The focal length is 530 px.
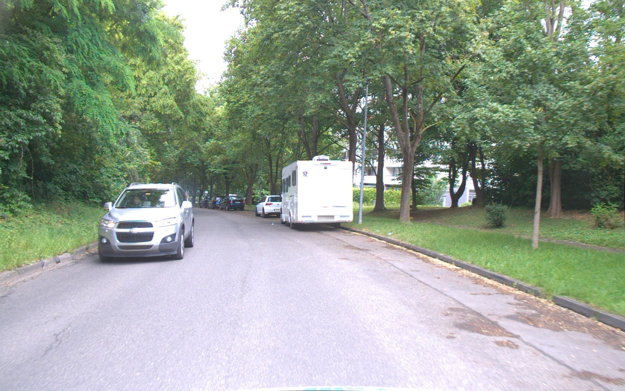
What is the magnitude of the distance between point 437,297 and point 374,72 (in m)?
9.91

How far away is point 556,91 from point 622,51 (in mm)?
2492

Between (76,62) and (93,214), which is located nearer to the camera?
(76,62)

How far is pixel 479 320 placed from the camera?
654 cm

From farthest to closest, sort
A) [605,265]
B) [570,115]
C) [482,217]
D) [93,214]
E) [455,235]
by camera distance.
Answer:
[482,217] → [93,214] → [455,235] → [570,115] → [605,265]

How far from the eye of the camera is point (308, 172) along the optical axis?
21.3 metres

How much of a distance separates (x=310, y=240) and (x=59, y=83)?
8547 mm

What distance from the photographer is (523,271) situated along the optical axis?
9169 mm

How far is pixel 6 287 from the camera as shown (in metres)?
8.76

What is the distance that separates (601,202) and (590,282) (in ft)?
48.1

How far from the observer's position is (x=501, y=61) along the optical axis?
1206 cm

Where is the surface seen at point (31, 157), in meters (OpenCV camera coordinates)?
(-7.90, -0.90, 14.48)

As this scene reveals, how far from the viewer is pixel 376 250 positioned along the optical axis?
14.4 metres

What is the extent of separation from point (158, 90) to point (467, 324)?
31109mm

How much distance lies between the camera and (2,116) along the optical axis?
40.7 feet

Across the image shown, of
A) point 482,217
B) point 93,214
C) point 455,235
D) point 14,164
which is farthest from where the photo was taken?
point 482,217

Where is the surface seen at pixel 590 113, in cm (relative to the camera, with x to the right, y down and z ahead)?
(673, -185, 1298)

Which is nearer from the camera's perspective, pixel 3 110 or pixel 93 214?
pixel 3 110

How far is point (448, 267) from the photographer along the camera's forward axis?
11154mm

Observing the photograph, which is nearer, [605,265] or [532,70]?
[605,265]

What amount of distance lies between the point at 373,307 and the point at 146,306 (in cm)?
312

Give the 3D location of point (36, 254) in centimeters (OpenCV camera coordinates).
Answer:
(-585, 122, 1092)

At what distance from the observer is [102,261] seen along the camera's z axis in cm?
1215
